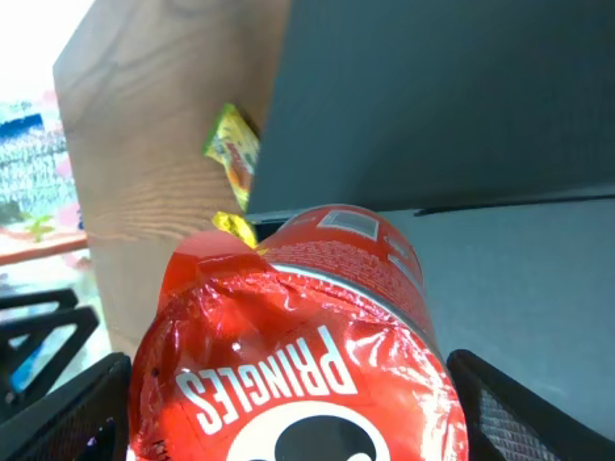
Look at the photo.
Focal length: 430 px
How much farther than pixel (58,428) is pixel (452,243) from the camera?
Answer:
approx. 7.6 inches
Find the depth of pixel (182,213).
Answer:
approx. 19.9 inches
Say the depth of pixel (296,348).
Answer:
approx. 3.2 inches
